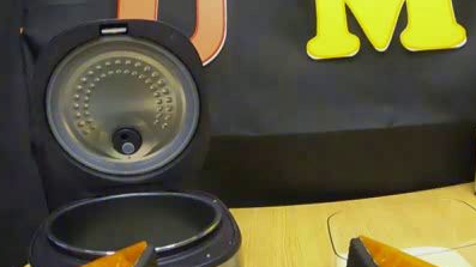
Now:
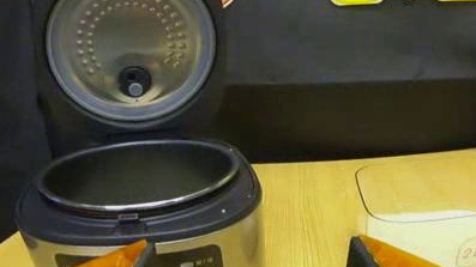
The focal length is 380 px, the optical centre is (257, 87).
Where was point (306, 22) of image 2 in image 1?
[285, 75]
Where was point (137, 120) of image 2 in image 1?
[129, 174]
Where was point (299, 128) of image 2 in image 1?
[280, 173]
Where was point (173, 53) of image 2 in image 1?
[161, 115]
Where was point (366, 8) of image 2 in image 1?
[341, 61]
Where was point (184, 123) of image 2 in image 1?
[172, 177]
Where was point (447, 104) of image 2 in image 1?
[420, 147]
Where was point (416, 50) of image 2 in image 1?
[390, 99]
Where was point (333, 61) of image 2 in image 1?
[311, 110]
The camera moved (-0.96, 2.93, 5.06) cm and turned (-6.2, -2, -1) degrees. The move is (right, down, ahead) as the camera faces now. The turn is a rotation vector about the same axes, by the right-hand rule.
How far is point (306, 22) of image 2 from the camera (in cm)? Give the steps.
In image 1: (285, 75)
Lens distortion: too large to triangulate
Depth by eye ≈ 72.1 cm
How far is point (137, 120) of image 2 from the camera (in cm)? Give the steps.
In image 1: (129, 174)
Lens distortion: too large to triangulate
Depth by eye ≈ 41.4 cm
